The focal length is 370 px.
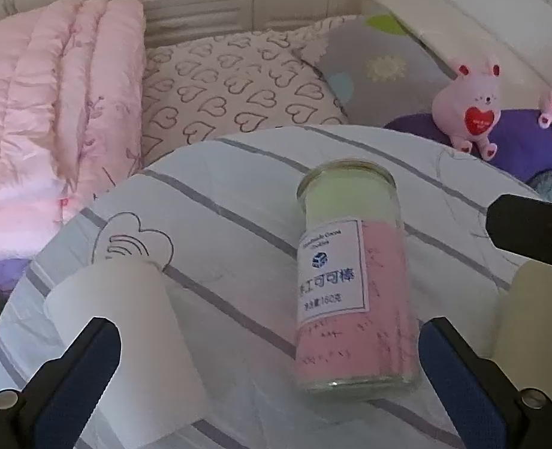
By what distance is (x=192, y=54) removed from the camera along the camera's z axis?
120.4cm

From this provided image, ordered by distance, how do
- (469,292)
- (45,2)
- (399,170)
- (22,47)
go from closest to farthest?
1. (469,292)
2. (399,170)
3. (22,47)
4. (45,2)

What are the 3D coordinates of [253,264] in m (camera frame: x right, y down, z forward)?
(-0.015, 0.027, 0.248)

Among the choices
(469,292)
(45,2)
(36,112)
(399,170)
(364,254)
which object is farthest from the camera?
(45,2)

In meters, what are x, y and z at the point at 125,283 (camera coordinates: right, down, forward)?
(-0.073, 0.029, 0.168)

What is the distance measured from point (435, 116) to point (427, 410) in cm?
49.4

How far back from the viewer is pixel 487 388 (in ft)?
0.236

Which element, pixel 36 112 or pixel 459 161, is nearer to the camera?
pixel 459 161

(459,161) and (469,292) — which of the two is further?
(459,161)

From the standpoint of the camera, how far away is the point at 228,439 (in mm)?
182

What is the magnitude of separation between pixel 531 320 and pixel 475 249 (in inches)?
3.86

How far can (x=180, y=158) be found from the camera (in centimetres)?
30.2

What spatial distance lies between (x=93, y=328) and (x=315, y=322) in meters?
0.108

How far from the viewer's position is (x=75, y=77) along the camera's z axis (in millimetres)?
734

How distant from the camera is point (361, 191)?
21.1 centimetres

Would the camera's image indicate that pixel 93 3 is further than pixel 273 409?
Yes

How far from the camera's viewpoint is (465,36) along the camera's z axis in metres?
1.085

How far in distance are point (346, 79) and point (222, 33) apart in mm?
966

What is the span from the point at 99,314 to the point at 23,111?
0.689m

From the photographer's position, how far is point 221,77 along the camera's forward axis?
3.670ft

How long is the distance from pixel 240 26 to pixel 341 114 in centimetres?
100.4

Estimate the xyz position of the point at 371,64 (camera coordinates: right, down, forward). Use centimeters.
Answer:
(27.8, -45.7, 96.8)

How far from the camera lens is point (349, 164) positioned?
224 mm
